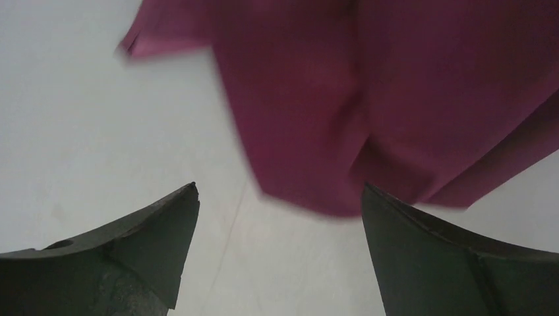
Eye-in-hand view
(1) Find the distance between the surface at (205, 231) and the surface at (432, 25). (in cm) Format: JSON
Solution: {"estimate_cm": 23.4}
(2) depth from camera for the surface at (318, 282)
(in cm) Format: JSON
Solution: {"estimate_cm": 26.2}
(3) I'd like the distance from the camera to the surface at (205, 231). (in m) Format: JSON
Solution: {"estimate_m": 0.262}
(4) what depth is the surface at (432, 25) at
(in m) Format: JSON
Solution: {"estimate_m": 0.155}
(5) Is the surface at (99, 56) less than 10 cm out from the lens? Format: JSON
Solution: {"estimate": false}
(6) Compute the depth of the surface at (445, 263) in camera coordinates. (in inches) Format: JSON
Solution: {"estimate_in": 2.9}
